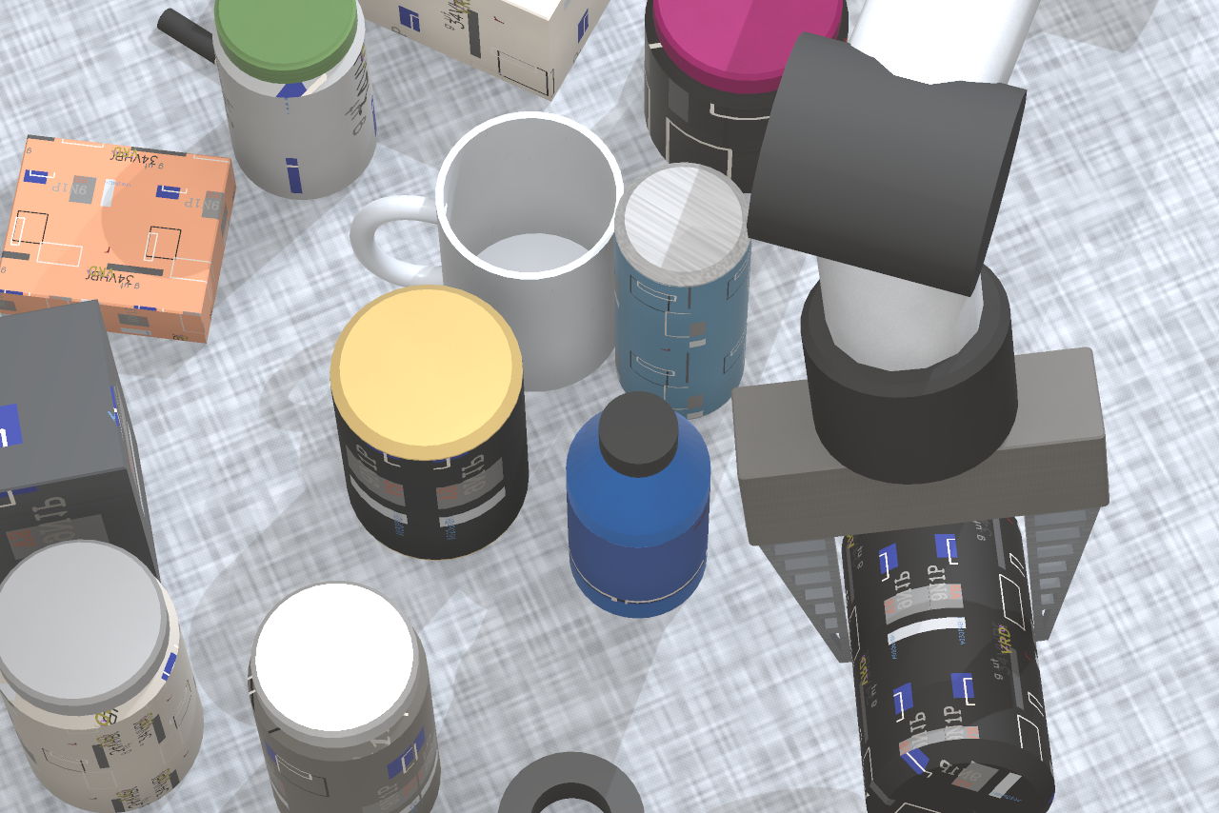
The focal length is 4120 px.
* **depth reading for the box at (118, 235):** 1.7 meters
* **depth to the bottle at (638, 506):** 1.6 meters
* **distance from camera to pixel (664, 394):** 1.7 meters
